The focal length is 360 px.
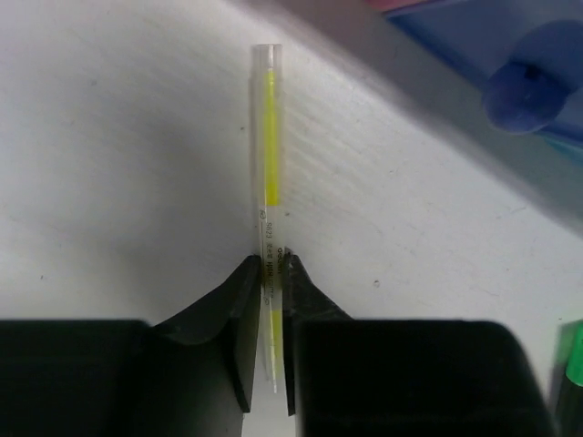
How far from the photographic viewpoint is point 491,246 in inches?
5.97

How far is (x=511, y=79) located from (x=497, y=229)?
0.080m

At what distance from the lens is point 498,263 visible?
0.156 meters

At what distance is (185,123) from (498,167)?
4.60 inches

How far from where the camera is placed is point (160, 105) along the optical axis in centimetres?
11.6

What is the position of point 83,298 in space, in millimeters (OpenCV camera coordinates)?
(-84, 32, 148)

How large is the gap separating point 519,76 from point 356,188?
6.2cm

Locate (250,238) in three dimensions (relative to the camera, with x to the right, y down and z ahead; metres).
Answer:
(-0.014, 0.007, 0.141)

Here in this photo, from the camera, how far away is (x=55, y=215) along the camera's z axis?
131mm

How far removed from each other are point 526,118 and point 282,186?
0.250ft

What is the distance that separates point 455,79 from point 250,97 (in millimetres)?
69

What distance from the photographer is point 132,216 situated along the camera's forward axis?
13.3 centimetres

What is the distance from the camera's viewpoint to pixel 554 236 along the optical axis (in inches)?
5.97

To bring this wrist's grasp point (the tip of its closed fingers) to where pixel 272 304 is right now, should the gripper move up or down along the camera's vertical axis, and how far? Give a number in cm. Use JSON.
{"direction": "down", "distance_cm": 1.9}

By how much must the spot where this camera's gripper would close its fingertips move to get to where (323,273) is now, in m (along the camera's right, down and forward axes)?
(0.022, 0.005, 0.002)

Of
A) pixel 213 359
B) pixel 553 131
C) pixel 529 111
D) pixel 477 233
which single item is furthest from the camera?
pixel 477 233

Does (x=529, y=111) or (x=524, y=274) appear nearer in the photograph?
(x=529, y=111)

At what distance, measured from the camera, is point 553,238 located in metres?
0.152

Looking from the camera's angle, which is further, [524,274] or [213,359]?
[524,274]

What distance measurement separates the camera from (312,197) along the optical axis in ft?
0.443

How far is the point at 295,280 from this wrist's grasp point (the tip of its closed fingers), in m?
0.040

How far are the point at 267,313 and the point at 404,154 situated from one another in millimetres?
88

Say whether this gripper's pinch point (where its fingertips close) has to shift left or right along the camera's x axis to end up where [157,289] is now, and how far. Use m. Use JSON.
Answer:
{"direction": "left", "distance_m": 0.048}

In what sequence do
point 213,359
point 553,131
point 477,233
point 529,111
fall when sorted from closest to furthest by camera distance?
1. point 213,359
2. point 529,111
3. point 553,131
4. point 477,233

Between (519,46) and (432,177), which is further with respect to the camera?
(432,177)

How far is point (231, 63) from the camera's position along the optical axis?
0.368ft

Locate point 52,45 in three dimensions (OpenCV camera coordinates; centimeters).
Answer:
(-7.0, -5.3, 10.6)
